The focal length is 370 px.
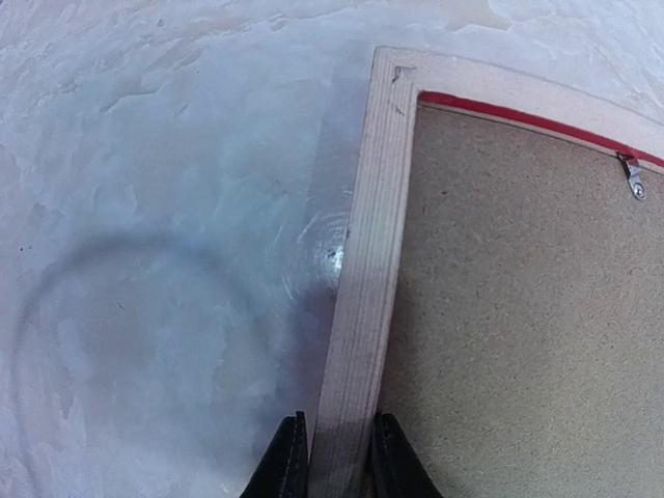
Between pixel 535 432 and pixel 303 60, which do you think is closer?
pixel 535 432

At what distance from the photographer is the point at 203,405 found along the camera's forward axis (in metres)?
0.11

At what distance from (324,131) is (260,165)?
0.080ft

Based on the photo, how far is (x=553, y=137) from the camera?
4.58 inches

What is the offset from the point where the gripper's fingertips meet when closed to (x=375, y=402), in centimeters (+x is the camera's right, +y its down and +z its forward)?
(1.0, -0.9, 0.1)

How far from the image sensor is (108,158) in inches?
4.90

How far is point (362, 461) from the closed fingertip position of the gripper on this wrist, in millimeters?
11

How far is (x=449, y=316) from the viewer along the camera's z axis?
0.360 ft

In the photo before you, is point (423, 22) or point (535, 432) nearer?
point (535, 432)

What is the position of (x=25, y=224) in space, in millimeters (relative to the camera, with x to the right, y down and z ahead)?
(-137, -11, 123)

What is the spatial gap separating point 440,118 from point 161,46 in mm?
121

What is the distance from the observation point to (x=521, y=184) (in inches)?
4.56

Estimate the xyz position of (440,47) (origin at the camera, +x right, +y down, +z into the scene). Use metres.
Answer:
(0.042, -0.079, 0.124)

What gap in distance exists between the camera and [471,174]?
117 mm

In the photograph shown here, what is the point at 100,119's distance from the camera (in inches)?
5.01

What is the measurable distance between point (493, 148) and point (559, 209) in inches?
1.29

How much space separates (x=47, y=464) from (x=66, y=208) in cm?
11.5

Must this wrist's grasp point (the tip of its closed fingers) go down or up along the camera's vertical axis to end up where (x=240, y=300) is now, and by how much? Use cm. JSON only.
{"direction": "up", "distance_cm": 3.4}

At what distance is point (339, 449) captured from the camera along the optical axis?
91mm

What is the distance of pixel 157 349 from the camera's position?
11.4cm

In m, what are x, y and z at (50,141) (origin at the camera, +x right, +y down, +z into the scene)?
(-0.129, -0.049, 0.128)

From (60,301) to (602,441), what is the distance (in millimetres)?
217

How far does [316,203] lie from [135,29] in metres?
0.13

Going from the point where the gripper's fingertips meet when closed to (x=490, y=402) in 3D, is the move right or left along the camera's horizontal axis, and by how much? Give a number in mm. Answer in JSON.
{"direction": "right", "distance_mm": 50}
